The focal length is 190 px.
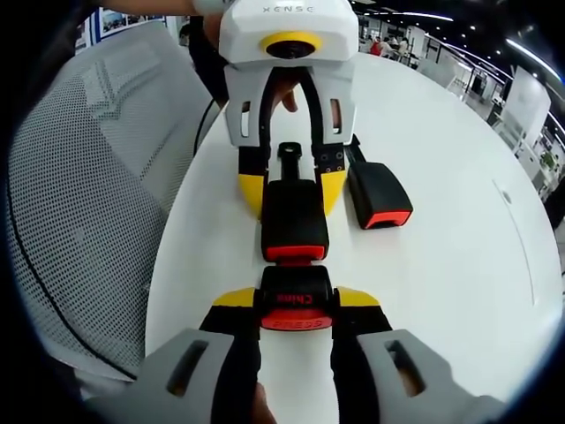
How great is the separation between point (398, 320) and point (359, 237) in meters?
0.09

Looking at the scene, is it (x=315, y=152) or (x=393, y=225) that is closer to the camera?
(x=315, y=152)

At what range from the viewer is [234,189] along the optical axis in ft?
0.66

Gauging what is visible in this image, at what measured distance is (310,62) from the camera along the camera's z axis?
0.09 meters

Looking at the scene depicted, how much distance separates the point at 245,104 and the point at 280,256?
113mm

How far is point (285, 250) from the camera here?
0.13 m

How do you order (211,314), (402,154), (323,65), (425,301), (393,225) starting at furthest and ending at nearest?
1. (402,154)
2. (393,225)
3. (425,301)
4. (323,65)
5. (211,314)

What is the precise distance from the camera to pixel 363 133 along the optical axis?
26.8 cm

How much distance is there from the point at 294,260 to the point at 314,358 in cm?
8.0

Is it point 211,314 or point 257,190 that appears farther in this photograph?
point 257,190

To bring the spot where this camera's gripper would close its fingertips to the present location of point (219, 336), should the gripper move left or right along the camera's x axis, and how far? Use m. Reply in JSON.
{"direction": "left", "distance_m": 0.030}

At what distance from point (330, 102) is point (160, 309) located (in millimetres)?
223

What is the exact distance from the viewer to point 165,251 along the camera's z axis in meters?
0.16

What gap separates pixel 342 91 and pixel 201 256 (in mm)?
180

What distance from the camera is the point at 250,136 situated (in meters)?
0.13

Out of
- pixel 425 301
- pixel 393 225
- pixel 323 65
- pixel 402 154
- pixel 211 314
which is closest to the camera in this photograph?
pixel 211 314

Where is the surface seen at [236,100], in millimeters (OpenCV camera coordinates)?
(-36, -78, 112)

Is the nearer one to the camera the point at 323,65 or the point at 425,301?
the point at 323,65

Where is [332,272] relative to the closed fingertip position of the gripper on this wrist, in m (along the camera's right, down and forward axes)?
(0.033, -0.012, 0.023)

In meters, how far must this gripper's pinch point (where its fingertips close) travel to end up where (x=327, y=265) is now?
0.04

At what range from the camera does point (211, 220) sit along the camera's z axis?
17.8cm

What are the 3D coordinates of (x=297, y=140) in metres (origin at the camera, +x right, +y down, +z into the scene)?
(0.013, -0.100, 0.251)

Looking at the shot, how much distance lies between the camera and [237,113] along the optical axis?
11.7 cm

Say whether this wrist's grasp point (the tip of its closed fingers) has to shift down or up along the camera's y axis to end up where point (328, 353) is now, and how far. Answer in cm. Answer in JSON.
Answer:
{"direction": "down", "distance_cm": 4.5}

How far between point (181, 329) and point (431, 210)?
11.53 inches

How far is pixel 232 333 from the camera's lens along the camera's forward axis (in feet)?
0.20

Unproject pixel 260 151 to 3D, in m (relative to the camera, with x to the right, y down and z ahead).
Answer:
(-0.020, -0.045, 0.132)
